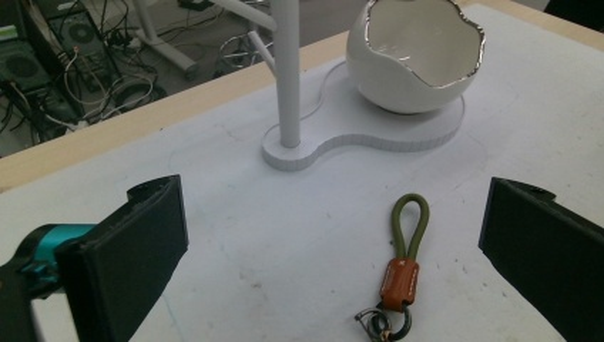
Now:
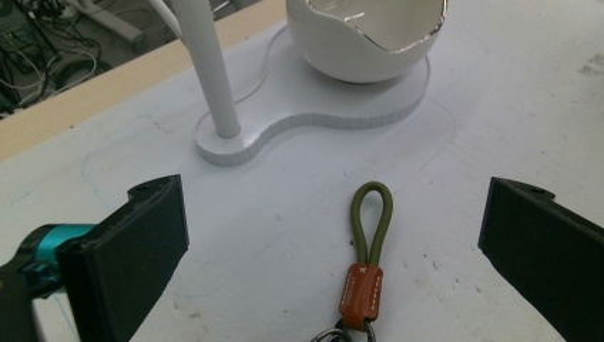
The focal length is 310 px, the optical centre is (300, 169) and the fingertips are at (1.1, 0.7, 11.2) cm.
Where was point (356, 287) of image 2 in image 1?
[395, 275]
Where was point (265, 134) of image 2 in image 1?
[321, 148]
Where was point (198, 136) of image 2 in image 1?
[265, 143]
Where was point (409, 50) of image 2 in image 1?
[449, 87]
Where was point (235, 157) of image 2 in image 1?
[295, 164]
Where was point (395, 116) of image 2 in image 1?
[432, 143]
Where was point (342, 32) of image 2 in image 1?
[393, 68]
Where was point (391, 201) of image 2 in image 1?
[427, 211]
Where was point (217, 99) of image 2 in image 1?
[288, 113]
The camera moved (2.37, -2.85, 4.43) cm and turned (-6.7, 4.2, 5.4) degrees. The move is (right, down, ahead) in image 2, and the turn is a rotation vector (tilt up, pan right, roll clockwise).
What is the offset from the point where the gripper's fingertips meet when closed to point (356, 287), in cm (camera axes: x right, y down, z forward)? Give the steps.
Same point in image 1: (395, 275)
Lens distortion: small
Without the rotation = (395, 275) rotated by (6.7, -4.2, -5.4) degrees = (376, 226)
Shift in y = 226 - 287 = -61 px
Pixels from centre = 226 - 169 = 57 px
Depth = (focal length * move down - pixels from centre * move ahead) / shift = (310 * (-2.85) - 57 * 4.43) / (-61) = (-883.5 - 252.51) / (-61) = -1136.01 / (-61) = 18.6 cm
Right of the camera = (x - centre x) * depth / focal length = (356 - 300) * 18.6 / 310 = 3.4 cm
Down from the camera = (y - centre y) * depth / focal length = (287 - 169) * 18.6 / 310 = 7.1 cm
Offset = (right, down, depth) - fingertips = (3.4, 7.1, 18.6) - (1.1, 0.7, 11.2) = (2.3, 6.4, 7.4) cm
If I closed now, would that point be between the fingertips? no
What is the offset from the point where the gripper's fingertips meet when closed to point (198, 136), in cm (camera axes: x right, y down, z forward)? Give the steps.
Same point in image 1: (265, 143)
Lens distortion: small
Without the rotation = (265, 143) rotated by (6.7, -4.2, -5.4) degrees = (237, 110)
Shift in x = 237 - 198 = 39 px
Pixels from centre = 237 - 300 = -63 px
Depth = (focal length * move right - pixels from centre * move ahead) / shift = (310 * 2.37 - (-63) * 4.43) / 39 = (734.7 - (-279.09)) / 39 = 1013.79 / 39 = 26.0 cm
Right of the camera = (x - centre x) * depth / focal length = (198 - 300) * 26.0 / 310 = -8.6 cm
Down from the camera = (y - centre y) * depth / focal length = (136 - 169) * 26.0 / 310 = -2.8 cm
Offset = (right, down, depth) - fingertips = (-8.6, -2.8, 26.0) - (1.1, 0.7, 11.2) = (-9.7, -3.5, 14.8) cm
If I closed now, would that point be between the fingertips? no
